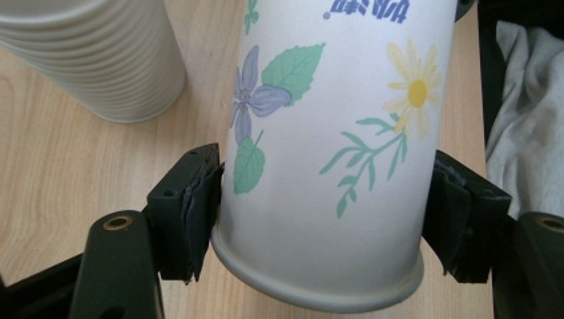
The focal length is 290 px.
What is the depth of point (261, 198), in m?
0.070
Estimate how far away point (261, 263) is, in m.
0.071
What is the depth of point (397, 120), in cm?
6.4
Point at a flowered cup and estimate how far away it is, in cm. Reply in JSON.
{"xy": [341, 69], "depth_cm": 6.2}
